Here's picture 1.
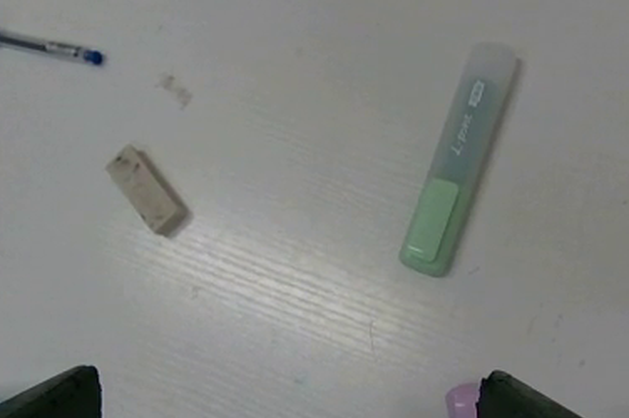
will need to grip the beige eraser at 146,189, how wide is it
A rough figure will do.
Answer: 26 mm
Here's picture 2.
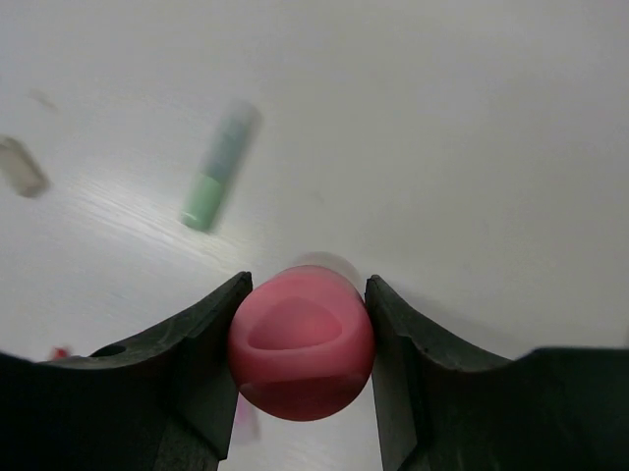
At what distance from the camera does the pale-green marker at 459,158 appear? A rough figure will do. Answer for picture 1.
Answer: 321 mm
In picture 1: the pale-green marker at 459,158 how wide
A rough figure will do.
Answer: 25 mm
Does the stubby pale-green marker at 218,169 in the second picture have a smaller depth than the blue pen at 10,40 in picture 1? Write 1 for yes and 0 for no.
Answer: 1
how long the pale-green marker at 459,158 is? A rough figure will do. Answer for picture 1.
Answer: 120 mm
